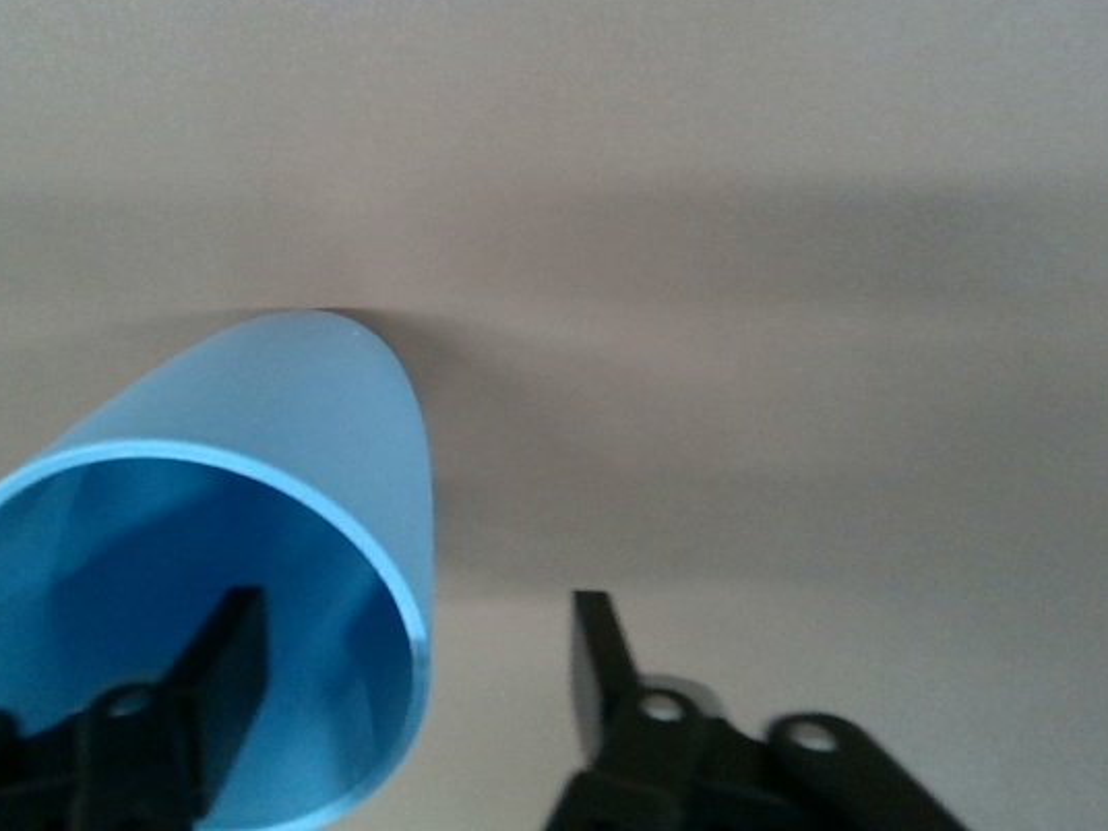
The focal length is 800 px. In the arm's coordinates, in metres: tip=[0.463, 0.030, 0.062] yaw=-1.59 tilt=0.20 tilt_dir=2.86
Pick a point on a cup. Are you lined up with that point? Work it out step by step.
Cup: at (267, 420)
Going straight down, the gripper lands at: (423, 629)
Offset right in the image ≈ -0.023 m
Offset up in the image ≈ 0.054 m
Image right, in the arm's axes = (cos(yaw), sin(yaw)) = (cos(-1.59), sin(-1.59)) = (-0.019, -1.000)
Image up, in the arm's axes = (-sin(yaw), cos(yaw)) = (1.000, -0.019)
Move = offset right * image right + offset up * image up = -0.023 * (-0.019, -1.000) + 0.054 * (1.000, -0.019) = (0.054, 0.022) m
Target = tip + move = (0.463, 0.030) + (0.054, 0.022) = (0.517, 0.052) m
Distance to move = sqrt(0.054^2 + 0.022^2) = 0.058 m
Lined up (within 0.02 m)? 0.058 >= 0.02, so no
